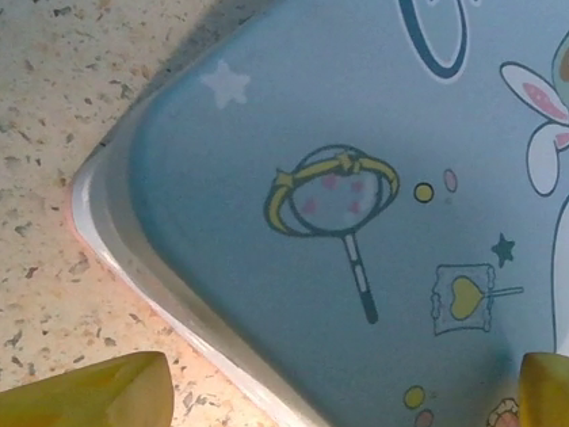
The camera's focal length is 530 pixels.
point (73, 157) z distance from camera: 5 inches
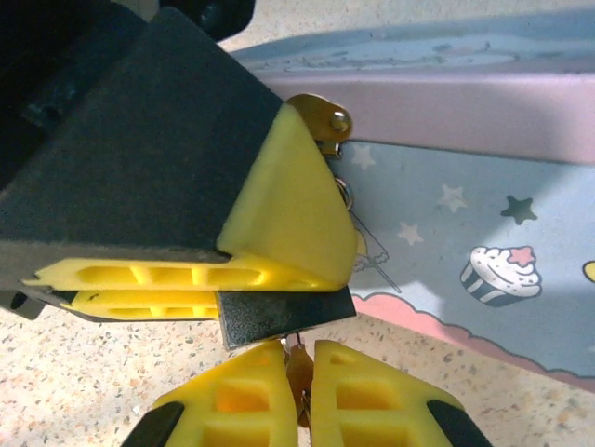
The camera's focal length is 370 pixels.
point (147, 196) z distance from camera: 2 inches
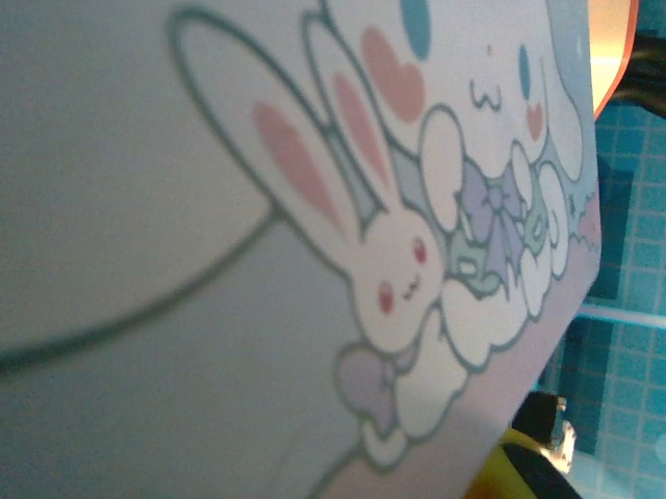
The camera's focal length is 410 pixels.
point (574, 325) z distance from camera: 21 inches
